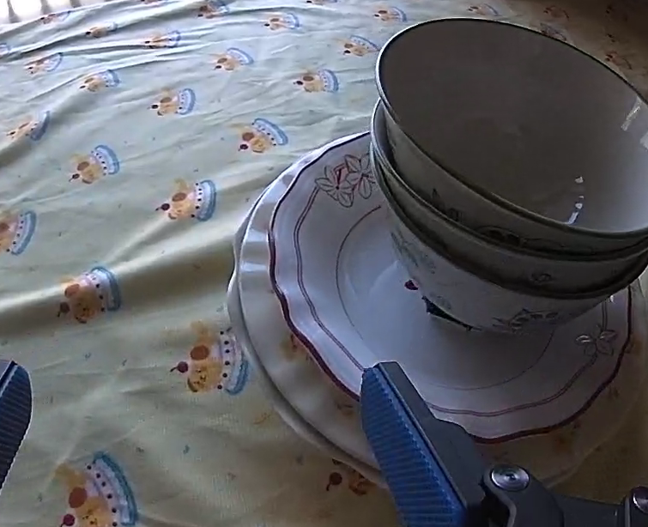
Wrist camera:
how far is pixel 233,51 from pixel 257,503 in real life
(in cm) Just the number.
36.8
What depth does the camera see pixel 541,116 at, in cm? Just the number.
21.2
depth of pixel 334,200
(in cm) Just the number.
25.8
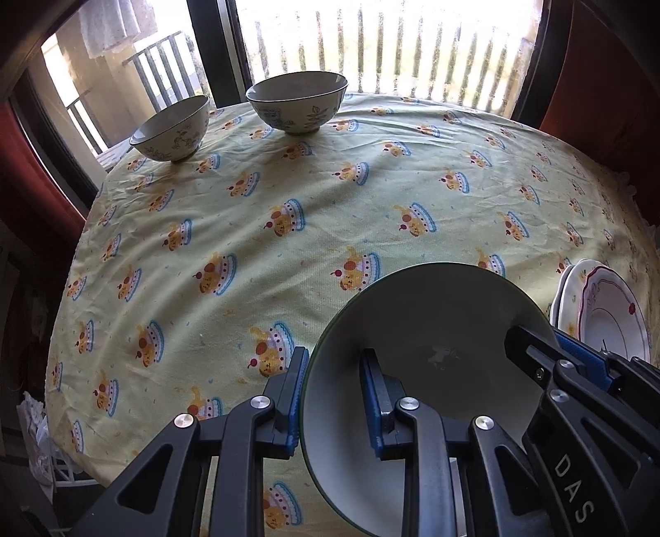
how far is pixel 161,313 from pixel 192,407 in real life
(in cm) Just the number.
8.3
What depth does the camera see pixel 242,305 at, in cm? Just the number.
18.1
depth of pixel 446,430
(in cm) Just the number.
6.6
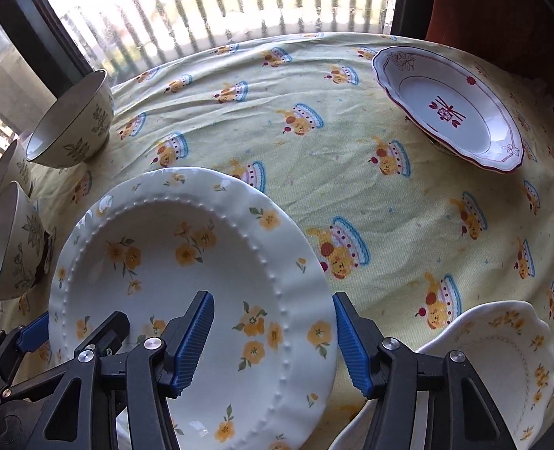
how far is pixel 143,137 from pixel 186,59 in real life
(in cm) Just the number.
14.6
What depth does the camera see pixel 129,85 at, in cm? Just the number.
24.6
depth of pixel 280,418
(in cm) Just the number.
7.9
